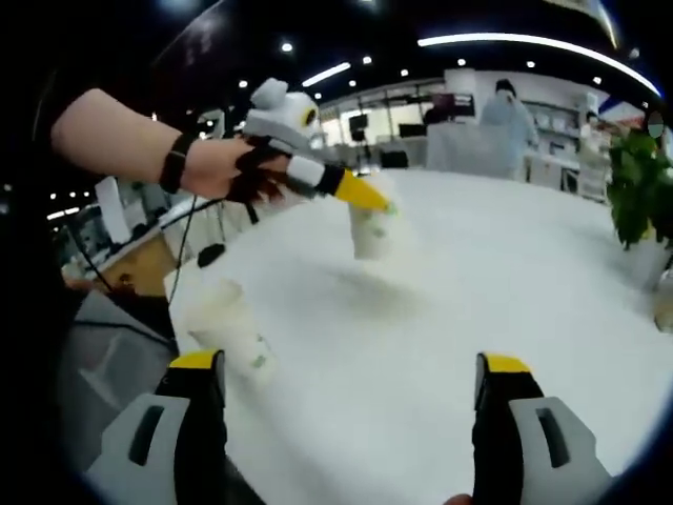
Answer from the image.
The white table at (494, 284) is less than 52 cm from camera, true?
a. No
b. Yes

b

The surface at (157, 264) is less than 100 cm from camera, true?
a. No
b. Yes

a

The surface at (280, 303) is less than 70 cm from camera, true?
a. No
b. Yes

b

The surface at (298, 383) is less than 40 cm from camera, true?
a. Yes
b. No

a

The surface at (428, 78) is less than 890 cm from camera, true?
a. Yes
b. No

a

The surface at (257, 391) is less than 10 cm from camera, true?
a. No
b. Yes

a

